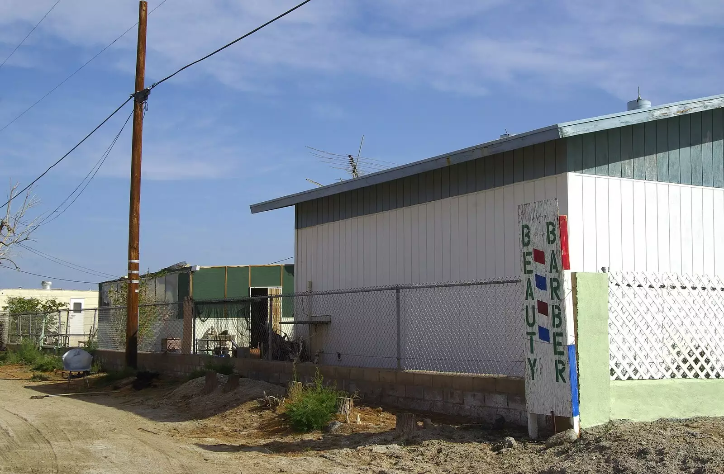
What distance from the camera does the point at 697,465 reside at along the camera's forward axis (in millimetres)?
5832

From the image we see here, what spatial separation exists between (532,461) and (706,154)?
672 cm

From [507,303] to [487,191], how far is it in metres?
1.80

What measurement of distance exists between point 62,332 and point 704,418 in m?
31.8

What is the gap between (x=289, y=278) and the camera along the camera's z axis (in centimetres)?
3023

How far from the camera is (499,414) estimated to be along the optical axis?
845 cm

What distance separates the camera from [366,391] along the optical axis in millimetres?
10648

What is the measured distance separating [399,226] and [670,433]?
667cm

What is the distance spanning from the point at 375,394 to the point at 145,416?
3.83m

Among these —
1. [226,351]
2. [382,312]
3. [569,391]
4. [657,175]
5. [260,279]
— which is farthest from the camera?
[260,279]

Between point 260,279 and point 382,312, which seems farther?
point 260,279

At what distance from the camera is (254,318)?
15.1 m

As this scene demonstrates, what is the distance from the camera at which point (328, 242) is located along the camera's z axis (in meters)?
14.7

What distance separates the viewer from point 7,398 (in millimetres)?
14000

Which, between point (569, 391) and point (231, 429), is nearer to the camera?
point (569, 391)

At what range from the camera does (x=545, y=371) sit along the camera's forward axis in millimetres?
7395

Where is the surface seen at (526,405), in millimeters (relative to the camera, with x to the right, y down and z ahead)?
(1778, 1822, 7832)

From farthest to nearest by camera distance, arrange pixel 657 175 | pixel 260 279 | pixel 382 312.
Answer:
pixel 260 279 → pixel 382 312 → pixel 657 175

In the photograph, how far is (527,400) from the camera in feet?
24.8

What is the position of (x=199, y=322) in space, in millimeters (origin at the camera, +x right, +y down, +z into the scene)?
(-5308, 2791, 23641)

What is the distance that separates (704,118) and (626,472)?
7.23 m

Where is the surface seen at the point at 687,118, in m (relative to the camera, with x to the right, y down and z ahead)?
(4.96, -1.81, 11.02)

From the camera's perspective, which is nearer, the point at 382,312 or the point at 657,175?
the point at 657,175
